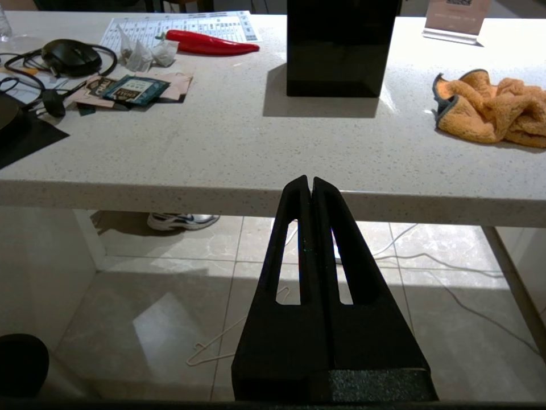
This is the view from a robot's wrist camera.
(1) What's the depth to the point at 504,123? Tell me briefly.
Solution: Approximately 0.42 m.
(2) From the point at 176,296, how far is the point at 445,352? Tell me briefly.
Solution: I'd say 0.98 m.
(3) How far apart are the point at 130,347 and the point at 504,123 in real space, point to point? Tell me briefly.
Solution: ~1.28 m
